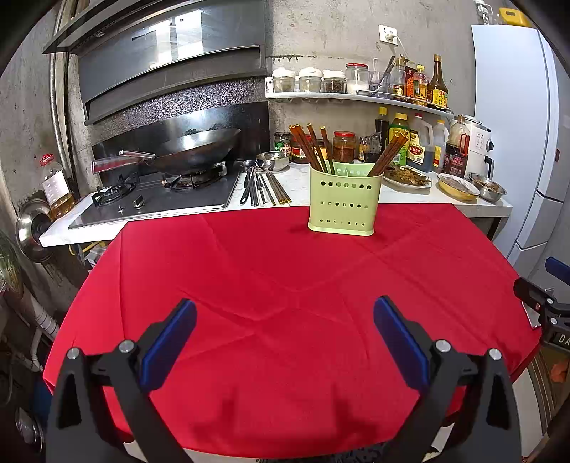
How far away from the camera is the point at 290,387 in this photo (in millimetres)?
211

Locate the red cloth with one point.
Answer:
(285, 285)

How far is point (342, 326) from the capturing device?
0.276 metres

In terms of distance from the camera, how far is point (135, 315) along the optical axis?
0.285 metres

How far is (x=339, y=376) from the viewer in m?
0.217

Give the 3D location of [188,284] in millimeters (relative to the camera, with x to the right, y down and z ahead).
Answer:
(-163, 76, 344)

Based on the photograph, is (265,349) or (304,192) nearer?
(265,349)

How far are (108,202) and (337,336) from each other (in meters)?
0.902

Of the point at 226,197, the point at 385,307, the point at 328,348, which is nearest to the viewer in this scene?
the point at 385,307

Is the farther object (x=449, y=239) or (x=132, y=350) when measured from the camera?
(x=449, y=239)

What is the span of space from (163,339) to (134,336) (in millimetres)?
275

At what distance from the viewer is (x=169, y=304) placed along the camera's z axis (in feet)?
1.012

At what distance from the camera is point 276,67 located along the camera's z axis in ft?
2.161

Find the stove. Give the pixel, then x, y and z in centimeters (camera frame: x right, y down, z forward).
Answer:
[160, 199], at (-40.0, -13.0, 62.2)

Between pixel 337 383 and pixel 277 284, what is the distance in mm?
179

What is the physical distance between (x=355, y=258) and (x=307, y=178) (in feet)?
1.372

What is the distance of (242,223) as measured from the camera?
0.487 metres

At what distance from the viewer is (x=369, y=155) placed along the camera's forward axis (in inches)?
32.15

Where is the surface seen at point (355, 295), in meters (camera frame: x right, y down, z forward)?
(0.108, 0.085, 0.316)
